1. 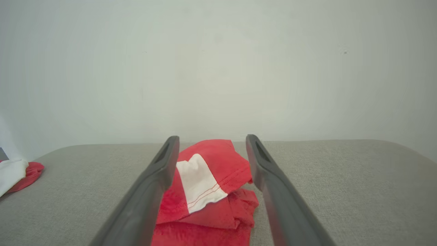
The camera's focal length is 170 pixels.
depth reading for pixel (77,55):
60.2 centimetres
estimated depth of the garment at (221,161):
20.9 centimetres
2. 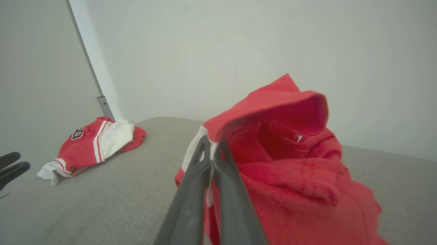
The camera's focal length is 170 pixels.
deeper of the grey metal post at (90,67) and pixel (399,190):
The grey metal post at (90,67)
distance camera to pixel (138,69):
85.7 centimetres
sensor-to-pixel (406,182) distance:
22.4 centimetres
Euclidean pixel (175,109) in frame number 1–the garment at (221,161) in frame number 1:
46.3 centimetres
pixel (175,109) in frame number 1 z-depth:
62.0 centimetres
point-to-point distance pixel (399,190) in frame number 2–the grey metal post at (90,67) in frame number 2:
136.4 centimetres
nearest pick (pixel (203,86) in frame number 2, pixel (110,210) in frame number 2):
Pixel (110,210) in frame number 2
